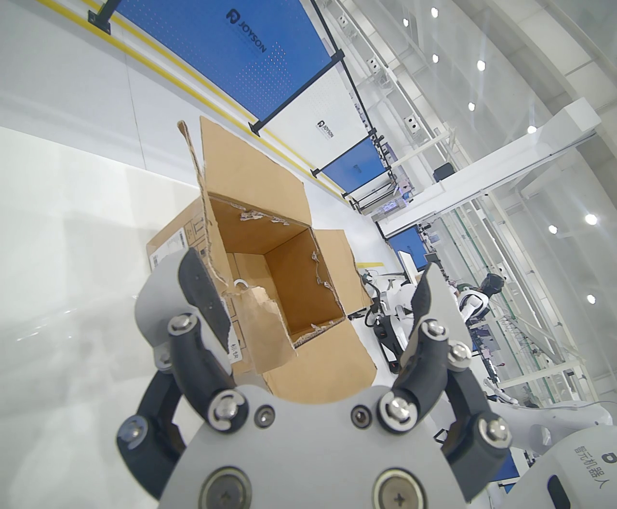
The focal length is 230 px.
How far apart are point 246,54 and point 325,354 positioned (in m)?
2.38

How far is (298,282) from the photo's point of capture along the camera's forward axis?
22.90 inches

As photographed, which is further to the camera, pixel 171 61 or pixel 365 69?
pixel 365 69

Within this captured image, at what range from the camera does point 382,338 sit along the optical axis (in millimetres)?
2707

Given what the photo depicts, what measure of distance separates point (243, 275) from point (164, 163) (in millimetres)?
1215

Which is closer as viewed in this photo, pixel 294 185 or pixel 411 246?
pixel 294 185

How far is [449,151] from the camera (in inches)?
255.98

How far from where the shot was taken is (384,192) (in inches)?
215.01

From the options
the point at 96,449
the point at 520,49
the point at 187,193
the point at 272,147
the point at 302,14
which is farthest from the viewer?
the point at 520,49

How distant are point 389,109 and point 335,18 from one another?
2683 mm

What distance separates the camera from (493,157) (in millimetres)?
5528

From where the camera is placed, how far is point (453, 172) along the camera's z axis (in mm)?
6109

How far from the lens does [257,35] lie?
67.05 inches

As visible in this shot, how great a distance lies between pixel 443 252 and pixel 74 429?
335.08 inches

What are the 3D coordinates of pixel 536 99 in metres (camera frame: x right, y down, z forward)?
(5.685, -3.998, 5.274)

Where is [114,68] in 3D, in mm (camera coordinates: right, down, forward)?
(-1195, -1113, 1253)

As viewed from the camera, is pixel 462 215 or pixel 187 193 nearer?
pixel 187 193

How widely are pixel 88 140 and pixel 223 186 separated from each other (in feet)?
3.91

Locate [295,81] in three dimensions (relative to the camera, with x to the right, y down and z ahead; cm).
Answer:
(-18.1, -168.4, 217.1)

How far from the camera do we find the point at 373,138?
3430 millimetres

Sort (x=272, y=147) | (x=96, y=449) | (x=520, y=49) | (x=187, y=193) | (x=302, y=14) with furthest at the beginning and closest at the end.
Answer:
(x=520, y=49), (x=272, y=147), (x=302, y=14), (x=187, y=193), (x=96, y=449)

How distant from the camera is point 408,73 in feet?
22.29

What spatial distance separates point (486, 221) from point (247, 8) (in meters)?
7.85
